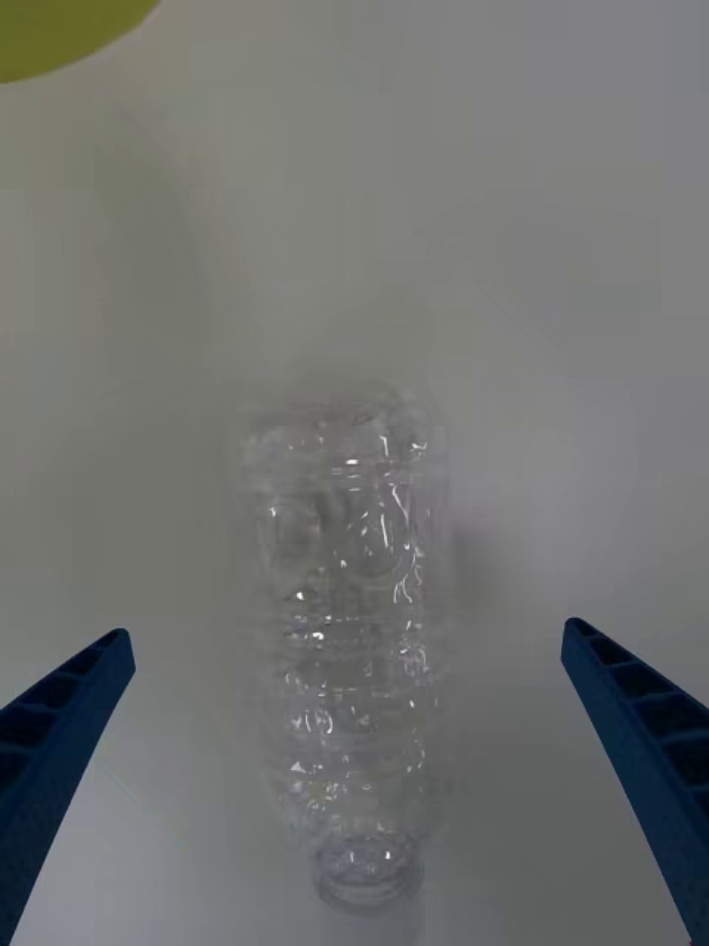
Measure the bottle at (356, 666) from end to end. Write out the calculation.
Actual size ≈ 17.7 cm
Edge pixels: (341, 397), (371, 910)
Size in pixels = √((371 - 341)² + (910 - 397)²) = 514 px
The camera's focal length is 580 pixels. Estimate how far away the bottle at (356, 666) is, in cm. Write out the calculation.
Depth = focal length · actual size / size in pixels = 580 · 17.7 / 514 = 20.0 cm
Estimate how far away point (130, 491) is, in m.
0.197
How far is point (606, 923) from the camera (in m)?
0.196
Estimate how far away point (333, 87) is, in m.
0.188
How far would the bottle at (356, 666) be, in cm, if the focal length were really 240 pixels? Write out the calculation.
Depth = focal length · actual size / size in pixels = 240 · 17.7 / 514 = 8.3 cm
